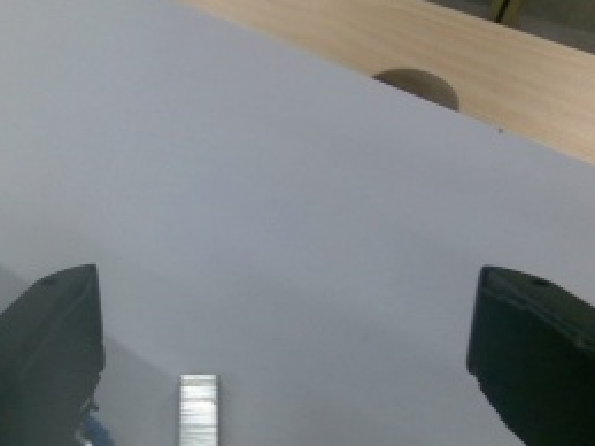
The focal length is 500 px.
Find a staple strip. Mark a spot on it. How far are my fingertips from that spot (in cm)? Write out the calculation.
Where the fingertips would meet: at (279, 288), depth ~ 11.2 cm
Staple strip: at (198, 412), depth ~ 15.8 cm
Ahead = object depth - fingertip depth = 15.8 - 11.2 = 4.6 cm
Right of the fingertips ~ -2.2 cm
Down from the fingertips ~ 4.2 cm
Distance = sqrt(ahead**2 + right**2 + down**2) = sqrt(4.6**2 + (-2.2)**2 + 4.2**2) = 6.6 cm
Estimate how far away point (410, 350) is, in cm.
16.8
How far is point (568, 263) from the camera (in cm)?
18.1
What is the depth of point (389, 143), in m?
0.21
